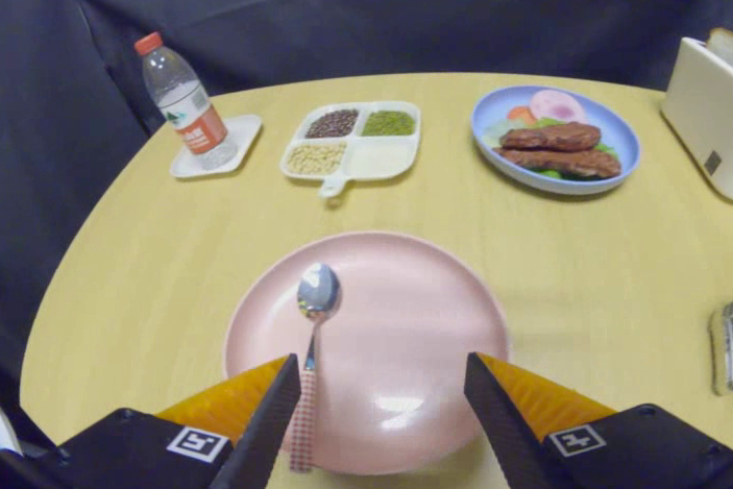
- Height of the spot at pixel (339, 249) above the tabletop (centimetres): 2
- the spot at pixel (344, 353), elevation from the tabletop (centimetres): 0
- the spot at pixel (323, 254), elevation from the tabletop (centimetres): 2
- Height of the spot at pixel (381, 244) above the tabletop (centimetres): 2
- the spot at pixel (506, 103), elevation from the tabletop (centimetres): 2
